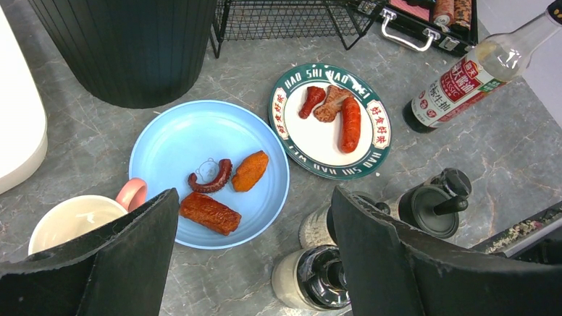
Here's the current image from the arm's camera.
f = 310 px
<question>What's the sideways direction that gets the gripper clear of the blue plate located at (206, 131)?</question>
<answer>right</answer>
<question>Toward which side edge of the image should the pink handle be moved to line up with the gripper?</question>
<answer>right</answer>
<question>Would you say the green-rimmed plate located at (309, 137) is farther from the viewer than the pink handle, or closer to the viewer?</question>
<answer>farther</answer>
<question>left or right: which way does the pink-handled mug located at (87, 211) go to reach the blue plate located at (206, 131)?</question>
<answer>right</answer>
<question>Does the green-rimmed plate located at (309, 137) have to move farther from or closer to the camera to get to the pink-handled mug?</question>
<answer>closer</answer>
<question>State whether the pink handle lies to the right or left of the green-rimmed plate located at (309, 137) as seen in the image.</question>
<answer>left</answer>
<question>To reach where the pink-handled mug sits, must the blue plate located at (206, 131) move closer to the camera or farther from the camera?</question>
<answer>closer</answer>
